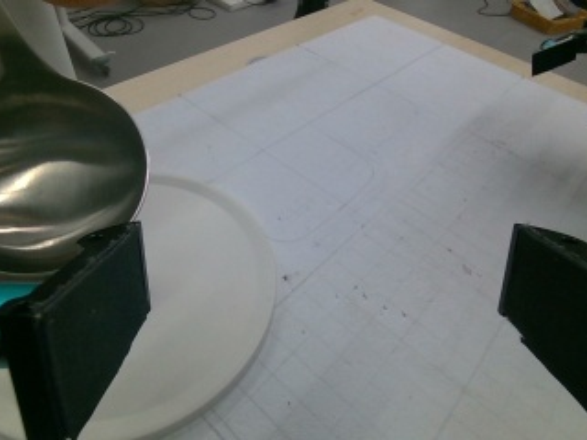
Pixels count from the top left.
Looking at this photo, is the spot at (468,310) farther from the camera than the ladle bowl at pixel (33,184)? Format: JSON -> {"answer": true}
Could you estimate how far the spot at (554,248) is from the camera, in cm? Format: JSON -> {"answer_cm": 8.2}
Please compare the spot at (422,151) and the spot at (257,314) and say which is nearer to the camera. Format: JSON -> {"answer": "spot at (257,314)"}
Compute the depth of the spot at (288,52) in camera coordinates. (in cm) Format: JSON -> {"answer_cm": 53.4}
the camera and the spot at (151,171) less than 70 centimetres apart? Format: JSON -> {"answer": true}
